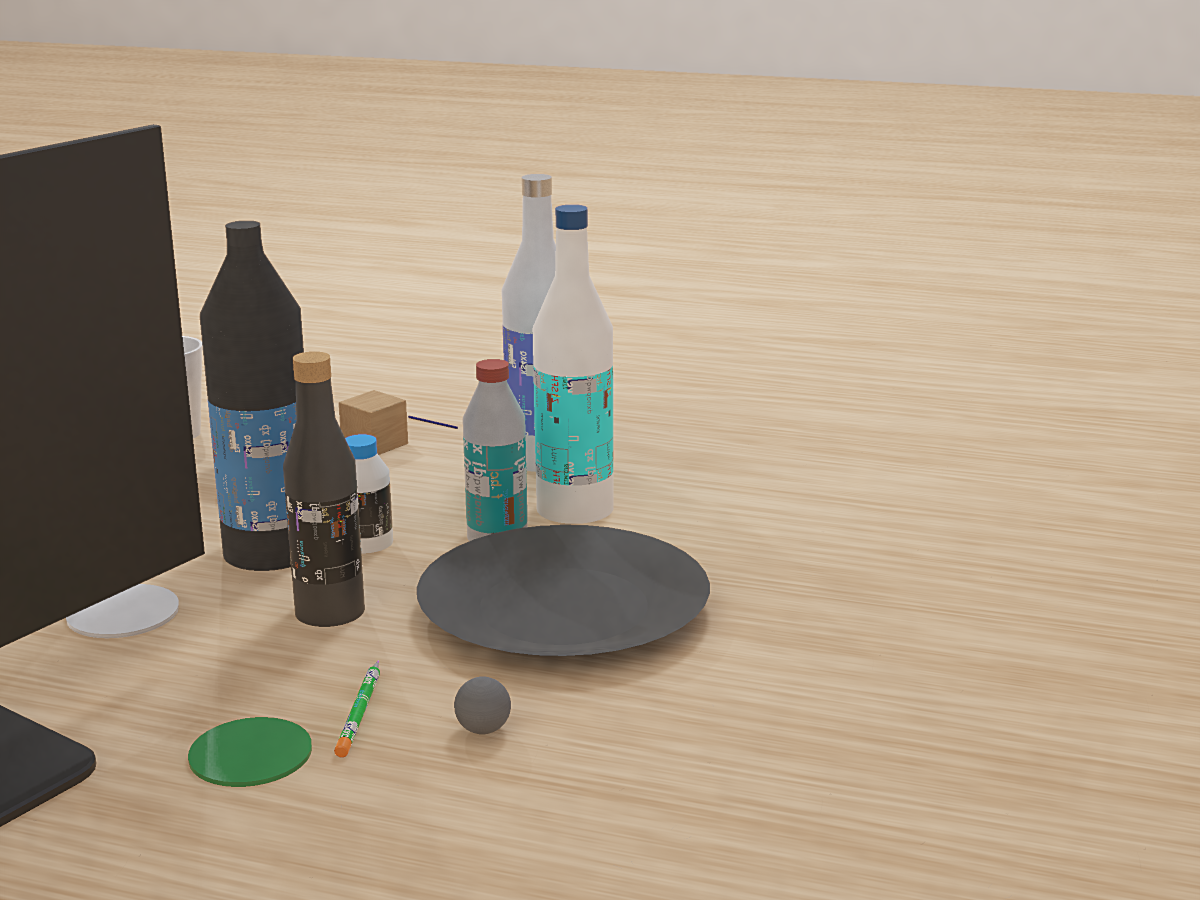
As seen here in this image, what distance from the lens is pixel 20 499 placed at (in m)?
1.199

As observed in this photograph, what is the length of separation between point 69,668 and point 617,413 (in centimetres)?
73.7

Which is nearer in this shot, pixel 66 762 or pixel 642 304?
pixel 66 762

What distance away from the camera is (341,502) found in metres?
1.383

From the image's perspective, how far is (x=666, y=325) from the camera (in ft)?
7.224

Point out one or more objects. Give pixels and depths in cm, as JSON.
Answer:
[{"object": "coaster", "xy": [250, 752], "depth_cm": 122.7}]

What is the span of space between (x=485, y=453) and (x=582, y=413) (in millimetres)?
106

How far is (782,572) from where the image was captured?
1.511 metres

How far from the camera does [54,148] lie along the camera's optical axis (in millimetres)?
1159

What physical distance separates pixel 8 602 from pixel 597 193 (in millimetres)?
1843

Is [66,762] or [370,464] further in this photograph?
[370,464]

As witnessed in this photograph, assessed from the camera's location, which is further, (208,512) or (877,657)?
(208,512)

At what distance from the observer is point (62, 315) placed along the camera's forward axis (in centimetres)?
119.5

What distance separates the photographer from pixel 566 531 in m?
1.547

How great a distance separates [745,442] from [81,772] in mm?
845

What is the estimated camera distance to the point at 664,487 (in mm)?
1695

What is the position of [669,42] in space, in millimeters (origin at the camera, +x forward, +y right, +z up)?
(4123, 172, 1006)

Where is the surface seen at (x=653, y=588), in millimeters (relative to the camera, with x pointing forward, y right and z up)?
(1466, 47, -122)
